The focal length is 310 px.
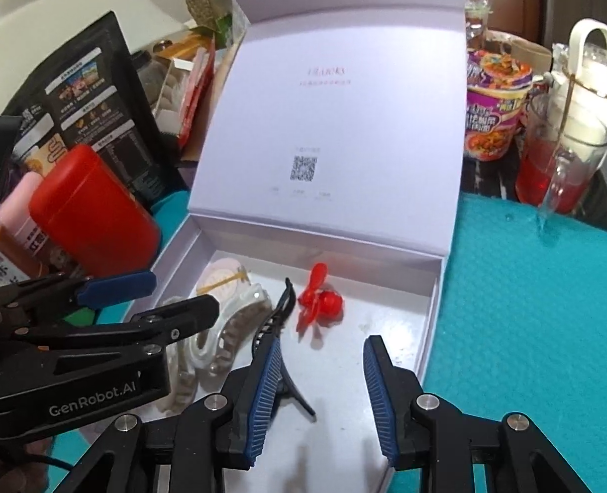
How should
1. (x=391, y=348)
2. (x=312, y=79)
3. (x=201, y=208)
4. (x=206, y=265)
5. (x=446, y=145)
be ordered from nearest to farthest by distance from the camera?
(x=446, y=145), (x=391, y=348), (x=312, y=79), (x=201, y=208), (x=206, y=265)

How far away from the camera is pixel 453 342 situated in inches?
7.73

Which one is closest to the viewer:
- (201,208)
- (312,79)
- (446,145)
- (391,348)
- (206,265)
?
(446,145)

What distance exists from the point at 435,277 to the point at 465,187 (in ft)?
0.497

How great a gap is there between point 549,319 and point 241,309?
0.240 metres

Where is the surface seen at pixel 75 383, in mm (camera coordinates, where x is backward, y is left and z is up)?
(-68, 72, -41)

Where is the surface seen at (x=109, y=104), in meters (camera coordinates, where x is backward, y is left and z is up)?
(-0.268, 0.220, 0.162)

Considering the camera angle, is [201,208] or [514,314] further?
[201,208]

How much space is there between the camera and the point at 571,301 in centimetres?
17.5

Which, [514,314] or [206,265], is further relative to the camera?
[206,265]

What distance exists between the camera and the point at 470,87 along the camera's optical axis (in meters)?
0.241

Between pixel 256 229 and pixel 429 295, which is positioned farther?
pixel 256 229

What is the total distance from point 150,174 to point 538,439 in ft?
1.348

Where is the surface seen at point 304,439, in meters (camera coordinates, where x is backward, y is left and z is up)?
(-0.182, 0.001, -0.132)

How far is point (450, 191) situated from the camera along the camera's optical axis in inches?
7.05

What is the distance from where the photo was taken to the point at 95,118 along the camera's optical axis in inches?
10.74

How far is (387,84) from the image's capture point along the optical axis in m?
0.202

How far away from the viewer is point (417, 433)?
0.067m

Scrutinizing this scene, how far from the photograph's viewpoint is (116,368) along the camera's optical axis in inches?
3.17

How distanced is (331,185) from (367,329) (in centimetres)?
10.9

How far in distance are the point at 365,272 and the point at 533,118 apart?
216 mm

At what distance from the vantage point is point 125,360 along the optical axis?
0.277ft

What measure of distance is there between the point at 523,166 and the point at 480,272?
128mm
